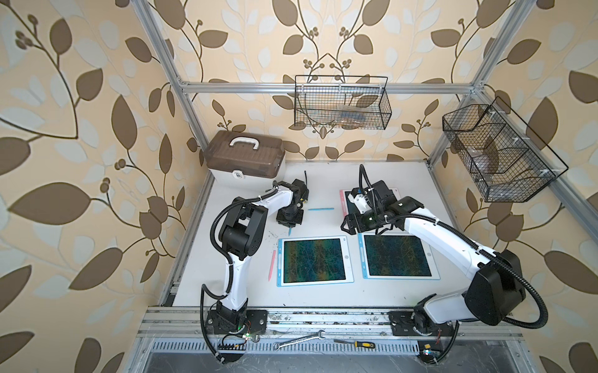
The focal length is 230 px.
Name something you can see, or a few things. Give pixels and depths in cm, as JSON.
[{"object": "yellow black handle screwdriver", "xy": [357, 344], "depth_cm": 71.2}, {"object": "silver wrench", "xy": [301, 341], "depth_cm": 72.3}]
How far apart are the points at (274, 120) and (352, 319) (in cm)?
86.2
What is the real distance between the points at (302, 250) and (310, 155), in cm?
53.3
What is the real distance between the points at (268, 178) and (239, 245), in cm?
47.0
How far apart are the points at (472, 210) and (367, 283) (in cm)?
55.4
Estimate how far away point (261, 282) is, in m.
0.873
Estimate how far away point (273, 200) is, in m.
0.643
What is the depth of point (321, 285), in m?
0.841
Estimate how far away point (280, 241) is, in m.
0.946
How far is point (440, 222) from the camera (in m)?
0.517
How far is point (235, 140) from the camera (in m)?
1.024
